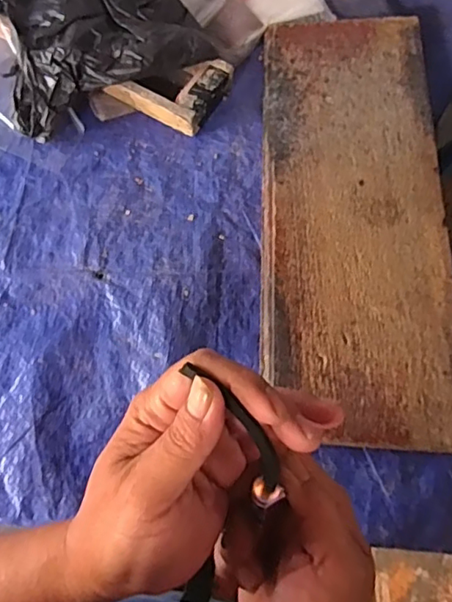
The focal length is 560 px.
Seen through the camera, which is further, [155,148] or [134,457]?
[155,148]

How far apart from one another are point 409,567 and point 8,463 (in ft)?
3.305

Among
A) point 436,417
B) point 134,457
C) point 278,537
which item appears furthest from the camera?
point 436,417

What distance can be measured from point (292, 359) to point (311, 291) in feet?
0.228

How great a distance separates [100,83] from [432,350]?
0.450 m

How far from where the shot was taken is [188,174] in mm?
623

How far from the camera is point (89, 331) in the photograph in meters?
0.569

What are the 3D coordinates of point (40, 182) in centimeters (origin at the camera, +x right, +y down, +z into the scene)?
(-21.6, -13.9, 62.6)

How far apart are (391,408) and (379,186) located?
8.78 inches

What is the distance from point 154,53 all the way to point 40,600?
53.0cm

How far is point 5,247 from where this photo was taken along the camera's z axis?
59.7 cm

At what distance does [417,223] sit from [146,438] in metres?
0.402

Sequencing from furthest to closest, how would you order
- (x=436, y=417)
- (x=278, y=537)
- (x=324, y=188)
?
(x=324, y=188) > (x=436, y=417) > (x=278, y=537)

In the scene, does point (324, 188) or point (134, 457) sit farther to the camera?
point (324, 188)

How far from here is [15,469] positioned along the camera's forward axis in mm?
525

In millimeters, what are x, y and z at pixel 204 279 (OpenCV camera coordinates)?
(-23, -24, 576)

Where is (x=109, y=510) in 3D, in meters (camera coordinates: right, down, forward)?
(-0.053, 0.092, 0.262)

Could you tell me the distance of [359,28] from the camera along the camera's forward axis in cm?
64.7

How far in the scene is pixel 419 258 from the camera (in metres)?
0.561

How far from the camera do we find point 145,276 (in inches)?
22.88

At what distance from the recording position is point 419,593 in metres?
1.242

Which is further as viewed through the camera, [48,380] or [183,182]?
[183,182]

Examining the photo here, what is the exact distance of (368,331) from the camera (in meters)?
0.540
